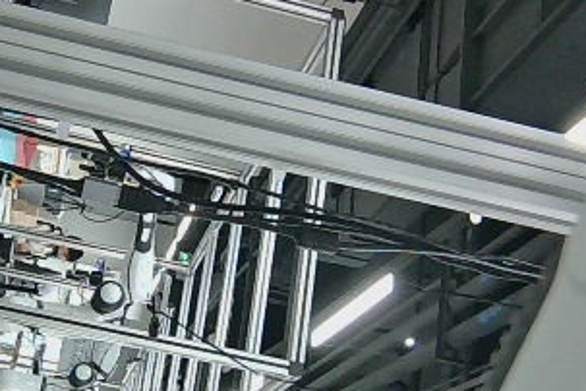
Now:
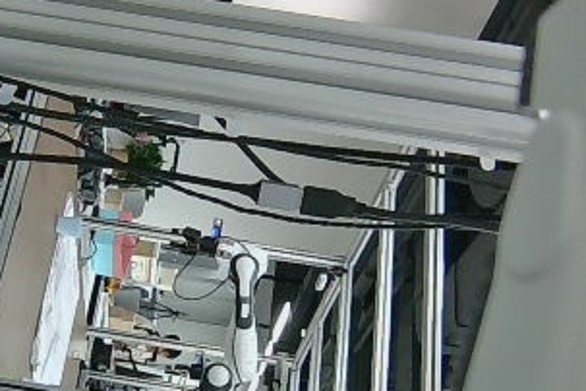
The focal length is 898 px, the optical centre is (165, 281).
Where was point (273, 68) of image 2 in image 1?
[100, 81]
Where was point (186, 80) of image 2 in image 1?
[22, 86]
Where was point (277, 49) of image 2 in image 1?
[104, 64]
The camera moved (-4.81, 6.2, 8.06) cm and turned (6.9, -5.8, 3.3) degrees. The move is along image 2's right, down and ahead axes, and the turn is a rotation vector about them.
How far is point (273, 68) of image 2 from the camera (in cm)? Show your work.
Match in image 1: (100, 81)
Lens distortion: small
Corrected for the turn = (100, 81) rotated by (-6.9, 5.8, -3.3) degrees = (183, 194)
Parallax in y = 194 - 68 = 126 px
Pixels from centre = 194 - 281 = -87 px
Depth = (focal length · move down - pixels from centre · move ahead) / parallax = (898 · 6.2 - (-87) · 8.06) / 126 = (5567.6 - (-701.22)) / 126 = 6268.82 / 126 = 49.8 cm
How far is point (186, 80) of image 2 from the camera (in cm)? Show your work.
Match in image 1: (22, 86)
Lens distortion: small
Corrected for the turn = (22, 86) rotated by (-6.9, 5.8, -3.3) degrees = (108, 204)
Parallax in y = 204 - 80 = 124 px
Pixels from centre = 204 - 281 = -77 px
Depth = (focal length · move down - pixels from centre · move ahead) / parallax = (898 · 6.2 - (-77) · 8.06) / 124 = (5567.6 - (-620.62)) / 124 = 6188.22 / 124 = 49.9 cm
